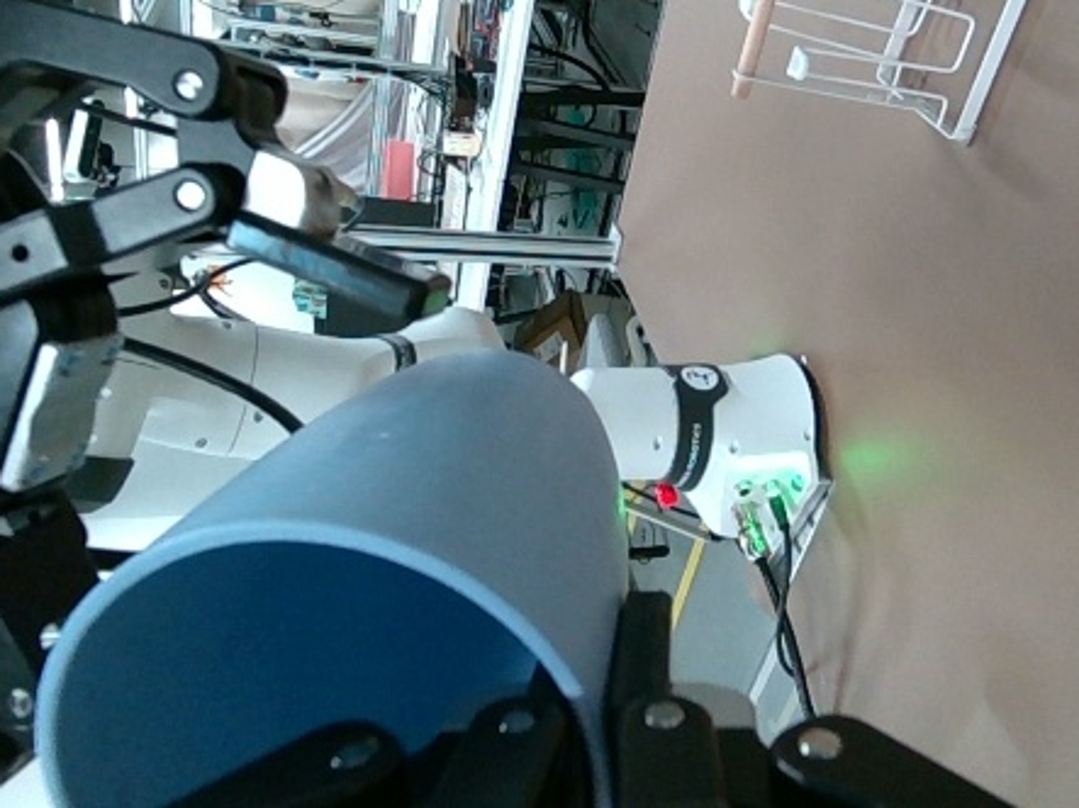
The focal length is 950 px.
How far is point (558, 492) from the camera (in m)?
0.155
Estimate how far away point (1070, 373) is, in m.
0.644
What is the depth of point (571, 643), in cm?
12.5
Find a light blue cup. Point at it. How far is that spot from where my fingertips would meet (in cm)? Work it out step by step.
Where the fingertips would meet: pixel (614, 641), depth: about 16.4 cm
Light blue cup: pixel (422, 548), depth: about 12.0 cm
Ahead = object depth - fingertip depth = 12.0 - 16.4 = -4.4 cm
Right of the fingertips: about -2.1 cm
Down from the fingertips: about -2.8 cm
Total distance = sqrt(ahead^2 + right^2 + down^2) = sqrt((-4.4)^2 + (-2.1)^2 + (-2.8)^2) = 5.6 cm
